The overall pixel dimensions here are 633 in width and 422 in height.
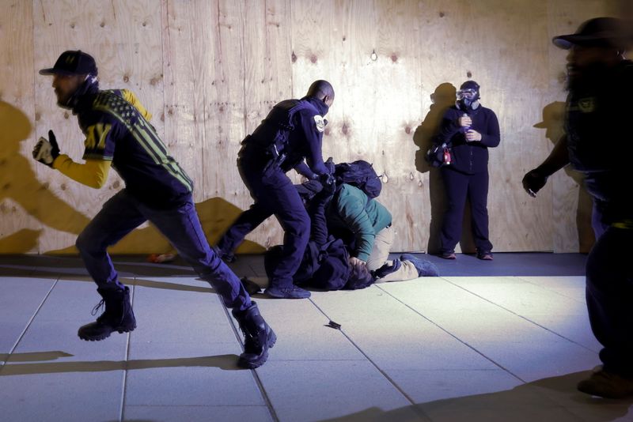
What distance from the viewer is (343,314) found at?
518cm

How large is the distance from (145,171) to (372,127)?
190 inches

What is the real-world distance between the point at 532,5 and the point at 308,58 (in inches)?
106

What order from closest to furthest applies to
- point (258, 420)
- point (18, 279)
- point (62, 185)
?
point (258, 420), point (18, 279), point (62, 185)

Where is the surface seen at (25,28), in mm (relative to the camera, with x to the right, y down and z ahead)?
(-3006, -1886, 7582)

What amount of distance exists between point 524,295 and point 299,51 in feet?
12.3

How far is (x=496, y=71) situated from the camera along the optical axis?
8422mm

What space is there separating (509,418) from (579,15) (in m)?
6.59

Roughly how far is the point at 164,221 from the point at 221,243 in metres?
3.02

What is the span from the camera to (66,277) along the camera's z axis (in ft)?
21.2

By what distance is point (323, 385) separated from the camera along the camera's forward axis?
357 cm

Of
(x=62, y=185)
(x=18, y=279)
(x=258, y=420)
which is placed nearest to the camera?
(x=258, y=420)

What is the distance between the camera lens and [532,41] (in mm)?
8453

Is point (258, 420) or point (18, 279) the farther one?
point (18, 279)

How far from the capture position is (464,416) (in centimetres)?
315

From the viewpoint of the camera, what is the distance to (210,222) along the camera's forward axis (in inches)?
319

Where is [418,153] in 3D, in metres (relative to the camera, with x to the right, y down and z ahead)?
(1.16, -0.66, 8.40)

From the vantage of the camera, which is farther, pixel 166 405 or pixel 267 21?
pixel 267 21

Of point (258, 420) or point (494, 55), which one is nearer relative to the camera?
point (258, 420)

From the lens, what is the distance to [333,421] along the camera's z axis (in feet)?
10.1

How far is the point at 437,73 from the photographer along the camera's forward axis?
8.35 m

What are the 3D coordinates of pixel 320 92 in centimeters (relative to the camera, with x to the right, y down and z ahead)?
(4, -96, 591)

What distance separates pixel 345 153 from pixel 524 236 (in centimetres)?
233
